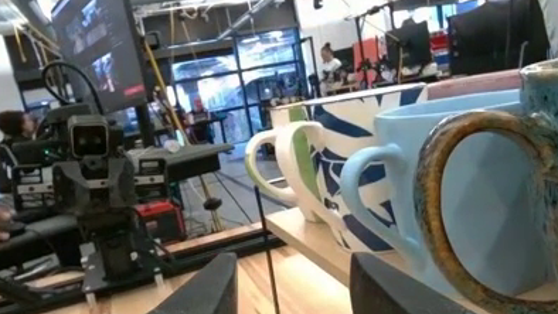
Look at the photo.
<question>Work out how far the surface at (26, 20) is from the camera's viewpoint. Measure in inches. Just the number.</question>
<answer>190.0</answer>
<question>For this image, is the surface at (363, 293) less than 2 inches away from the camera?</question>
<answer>No.</answer>
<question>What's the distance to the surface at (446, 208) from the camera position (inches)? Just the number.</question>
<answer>8.9</answer>
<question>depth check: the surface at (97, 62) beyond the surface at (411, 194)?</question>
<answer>Yes.</answer>
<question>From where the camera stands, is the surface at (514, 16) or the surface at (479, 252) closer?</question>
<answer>surface at (479, 252)</answer>
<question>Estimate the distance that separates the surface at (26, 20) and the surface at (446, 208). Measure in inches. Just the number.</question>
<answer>218.9</answer>
